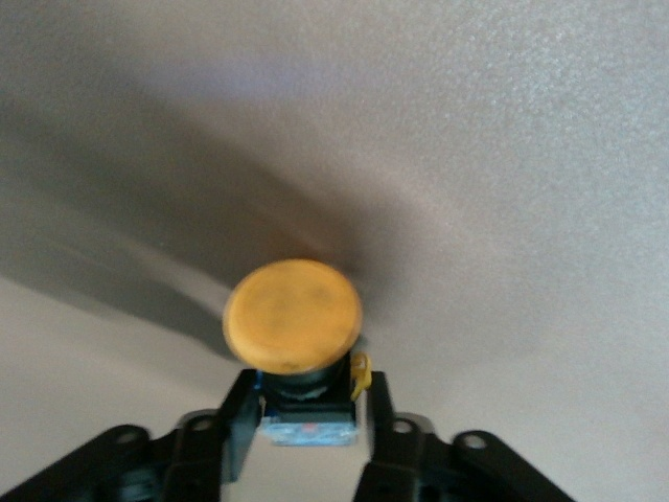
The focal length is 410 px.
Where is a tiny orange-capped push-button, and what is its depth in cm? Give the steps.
Location: (294, 313)
Opposite edges: (223, 317), (361, 317)
Size in pixels = 361 - 223 = 138 px
Physical size: about 3.9 cm
Depth = focal length * physical size / size in pixels = 410 * 3.9 / 138 = 11.6 cm
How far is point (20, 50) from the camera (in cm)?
8.9
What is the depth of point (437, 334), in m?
0.158
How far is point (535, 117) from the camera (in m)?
0.098
